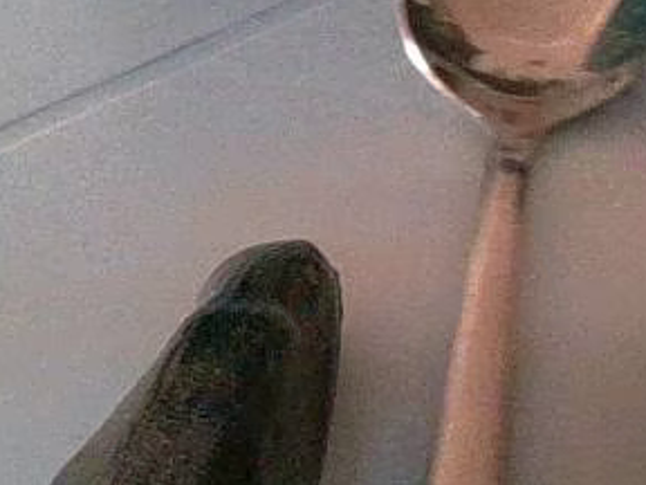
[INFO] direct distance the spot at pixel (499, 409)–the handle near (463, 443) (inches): 0.2
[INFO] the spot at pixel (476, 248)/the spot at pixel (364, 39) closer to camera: spot at pixel (476, 248)
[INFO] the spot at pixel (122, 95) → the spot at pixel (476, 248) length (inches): 2.3
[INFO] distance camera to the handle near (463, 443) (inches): 3.8
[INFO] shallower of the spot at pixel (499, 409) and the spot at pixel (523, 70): spot at pixel (499, 409)
